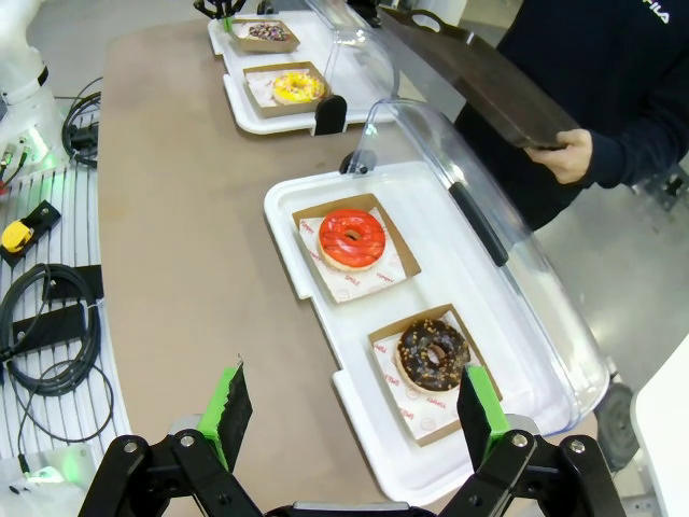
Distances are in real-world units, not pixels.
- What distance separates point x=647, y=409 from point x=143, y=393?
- 31.9 inches.
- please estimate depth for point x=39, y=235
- 22.9 inches.
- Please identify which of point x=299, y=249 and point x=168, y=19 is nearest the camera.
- Point x=299, y=249.
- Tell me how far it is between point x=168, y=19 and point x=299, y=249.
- 115.2 inches.
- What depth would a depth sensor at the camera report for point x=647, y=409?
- 20.8 inches.
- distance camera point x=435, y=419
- 17.0 inches.
